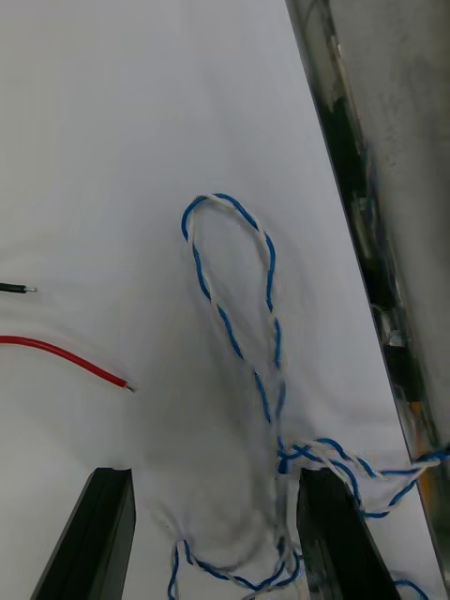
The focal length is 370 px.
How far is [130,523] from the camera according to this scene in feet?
0.314

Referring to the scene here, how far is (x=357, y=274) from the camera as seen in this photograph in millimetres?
95

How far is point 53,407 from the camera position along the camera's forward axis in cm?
10.7

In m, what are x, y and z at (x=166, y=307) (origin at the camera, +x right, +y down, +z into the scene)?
(-0.013, 0.002, 0.098)

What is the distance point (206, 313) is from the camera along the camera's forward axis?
0.098 m

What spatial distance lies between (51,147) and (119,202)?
0.067ft

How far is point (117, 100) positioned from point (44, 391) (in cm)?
8.0

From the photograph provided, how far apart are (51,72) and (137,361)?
73 millimetres

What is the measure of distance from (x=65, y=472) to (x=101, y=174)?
8.9 centimetres

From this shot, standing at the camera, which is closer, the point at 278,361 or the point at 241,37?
the point at 241,37

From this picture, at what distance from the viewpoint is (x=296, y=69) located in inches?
3.25

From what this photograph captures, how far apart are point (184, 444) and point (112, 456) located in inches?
0.88

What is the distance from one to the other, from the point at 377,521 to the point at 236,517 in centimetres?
4.5

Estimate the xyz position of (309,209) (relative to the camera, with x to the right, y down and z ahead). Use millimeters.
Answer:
(23, -22, 91)

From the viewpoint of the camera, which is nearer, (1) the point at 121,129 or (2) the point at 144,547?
(1) the point at 121,129

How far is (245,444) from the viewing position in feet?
0.358

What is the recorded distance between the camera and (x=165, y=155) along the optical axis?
8.8 cm

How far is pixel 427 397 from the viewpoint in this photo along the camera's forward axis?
3.97 inches

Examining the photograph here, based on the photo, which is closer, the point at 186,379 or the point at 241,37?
the point at 241,37

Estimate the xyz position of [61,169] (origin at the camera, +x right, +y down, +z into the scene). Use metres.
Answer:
(-0.038, -0.032, 0.089)

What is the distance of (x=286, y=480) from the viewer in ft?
0.369
